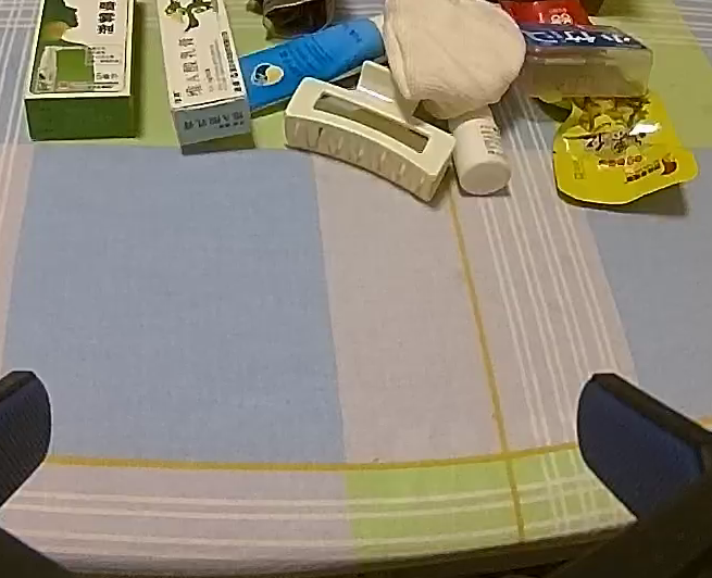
> Please report the distance between the lens and the blue tube at (x=310, y=60). Measure in cm.
44.5 cm
> Give me the range from the camera to the surface at (x=298, y=484). Measure in cm.
33.1 cm
> What is the depth value of the white-green carton at (x=203, y=60), in cm?
40.4 cm
> Estimate how far the white-green carton at (x=203, y=60) lies from the yellow snack pouch at (x=620, y=152) in the physical scene. Measure in cm.
23.8 cm
> Give me the depth of the white cloth at (x=451, y=44). Measure in cm.
40.6 cm
> Does the yellow snack pouch at (x=620, y=152) lie beyond 20 cm of the camera?
yes
